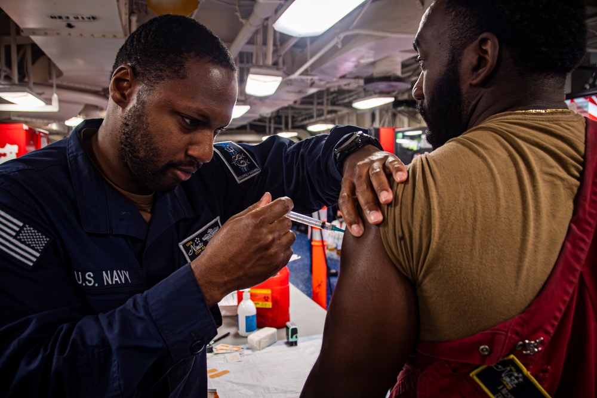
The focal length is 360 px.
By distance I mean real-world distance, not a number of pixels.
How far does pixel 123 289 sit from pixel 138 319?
215 mm

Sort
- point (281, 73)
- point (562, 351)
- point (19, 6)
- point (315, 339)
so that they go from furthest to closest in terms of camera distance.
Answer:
point (281, 73), point (19, 6), point (315, 339), point (562, 351)

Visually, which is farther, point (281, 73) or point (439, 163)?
point (281, 73)

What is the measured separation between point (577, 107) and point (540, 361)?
3.42 m

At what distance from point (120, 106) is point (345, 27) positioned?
3205 millimetres

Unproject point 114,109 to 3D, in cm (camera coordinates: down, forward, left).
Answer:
(-28, 113, 57)

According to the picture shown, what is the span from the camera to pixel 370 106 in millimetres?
5547

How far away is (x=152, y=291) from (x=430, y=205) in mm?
642

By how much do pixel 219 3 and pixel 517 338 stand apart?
12.7 ft

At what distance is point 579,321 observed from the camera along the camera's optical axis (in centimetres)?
62

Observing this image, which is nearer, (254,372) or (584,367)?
(584,367)

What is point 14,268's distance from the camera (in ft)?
2.64

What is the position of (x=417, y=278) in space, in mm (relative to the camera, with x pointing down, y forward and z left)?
(154, 701, -231)

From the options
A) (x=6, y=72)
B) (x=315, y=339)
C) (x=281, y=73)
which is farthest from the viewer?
(x=6, y=72)

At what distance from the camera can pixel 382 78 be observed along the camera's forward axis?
4.31 meters

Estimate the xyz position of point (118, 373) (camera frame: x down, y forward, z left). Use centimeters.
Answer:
(37, 77, 38)

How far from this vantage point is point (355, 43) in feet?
11.9

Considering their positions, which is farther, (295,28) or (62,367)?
(295,28)

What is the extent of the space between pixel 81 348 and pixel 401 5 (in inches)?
131

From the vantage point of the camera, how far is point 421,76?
976 millimetres

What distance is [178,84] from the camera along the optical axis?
1.04m

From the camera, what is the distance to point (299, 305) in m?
2.28

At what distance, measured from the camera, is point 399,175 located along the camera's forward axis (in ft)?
2.43
